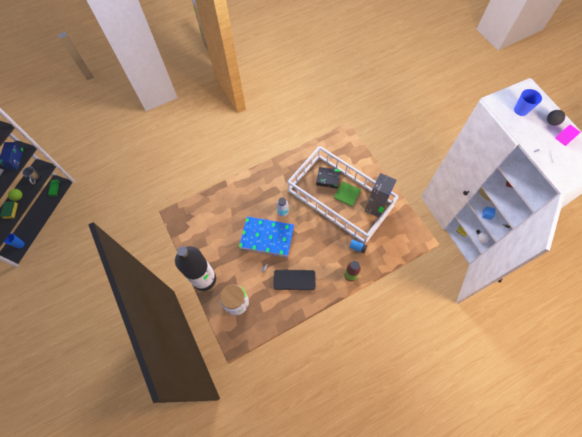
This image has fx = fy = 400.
What's the camera depth reading for the bottle near (282, 207)? Measure in metres. Leave out the unit.
Answer: 1.51
Between the point at (273, 257) and the book near (266, 237), how far is it? Measure in metres. Leave out the unit.
Answer: 0.08
How far from the camera would you say the book near (266, 237) is? Measure in metres. Leave out the unit.
Answer: 1.51
Tell me the distance between the box near (328, 178) and the bottle near (282, 207). Measure in metres. Leave out the unit.
Answer: 0.24
